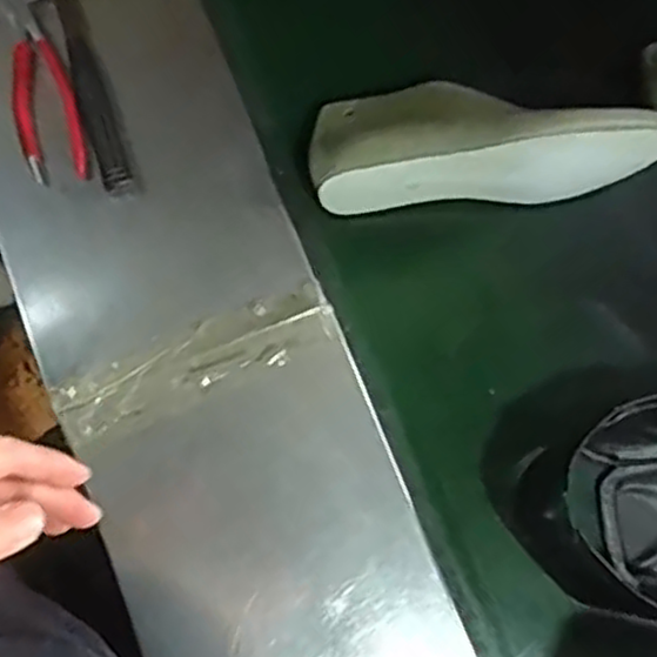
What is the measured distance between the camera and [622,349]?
68.4 centimetres

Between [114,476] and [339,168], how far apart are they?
288 millimetres

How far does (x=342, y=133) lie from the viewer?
661 millimetres

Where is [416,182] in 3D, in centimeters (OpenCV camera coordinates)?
(6.9, -11.4, 65.0)

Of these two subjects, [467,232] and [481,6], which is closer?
[467,232]

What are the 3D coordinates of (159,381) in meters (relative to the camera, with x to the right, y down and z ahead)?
(-0.129, 0.040, 0.639)

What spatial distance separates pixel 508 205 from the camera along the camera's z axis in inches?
27.36

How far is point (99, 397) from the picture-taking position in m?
0.638

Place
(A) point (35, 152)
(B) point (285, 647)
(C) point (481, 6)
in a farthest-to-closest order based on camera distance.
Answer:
(C) point (481, 6) > (A) point (35, 152) > (B) point (285, 647)

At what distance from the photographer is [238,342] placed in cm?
64.3

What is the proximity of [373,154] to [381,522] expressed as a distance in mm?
277

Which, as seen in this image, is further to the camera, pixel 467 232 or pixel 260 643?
pixel 467 232

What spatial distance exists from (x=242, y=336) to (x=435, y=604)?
0.800 ft

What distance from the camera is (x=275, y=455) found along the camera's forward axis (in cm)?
62.9

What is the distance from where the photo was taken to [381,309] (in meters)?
0.683

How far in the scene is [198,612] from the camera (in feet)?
2.015

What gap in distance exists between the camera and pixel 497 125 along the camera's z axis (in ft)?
2.085

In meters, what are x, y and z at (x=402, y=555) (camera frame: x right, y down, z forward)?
(0.054, 0.166, 0.611)

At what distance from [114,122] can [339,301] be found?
228mm

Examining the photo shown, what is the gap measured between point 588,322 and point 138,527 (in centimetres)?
39.2

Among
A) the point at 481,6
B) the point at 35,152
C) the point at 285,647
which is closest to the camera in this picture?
the point at 285,647

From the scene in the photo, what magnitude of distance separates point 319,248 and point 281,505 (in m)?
0.211
